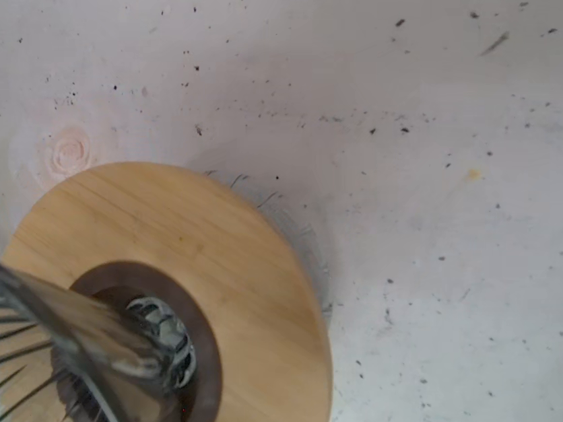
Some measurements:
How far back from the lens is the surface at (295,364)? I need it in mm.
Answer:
127
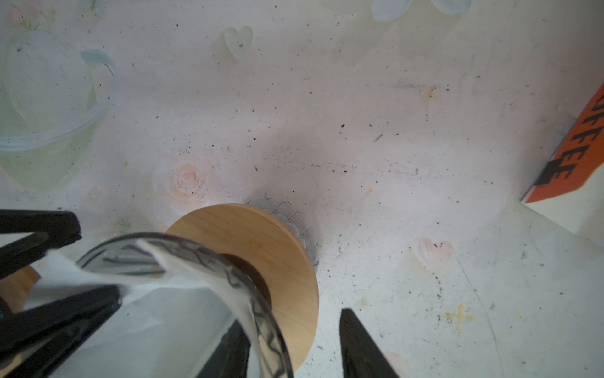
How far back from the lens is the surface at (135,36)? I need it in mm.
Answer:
255
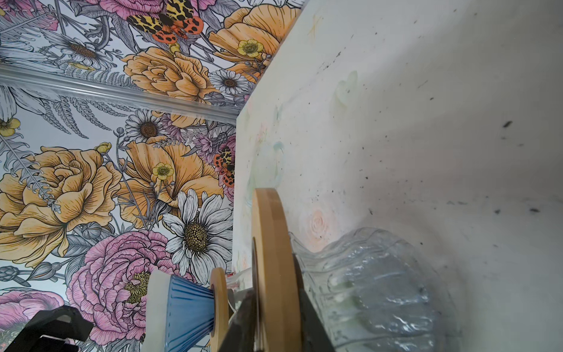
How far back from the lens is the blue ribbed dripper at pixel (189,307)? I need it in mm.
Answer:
228
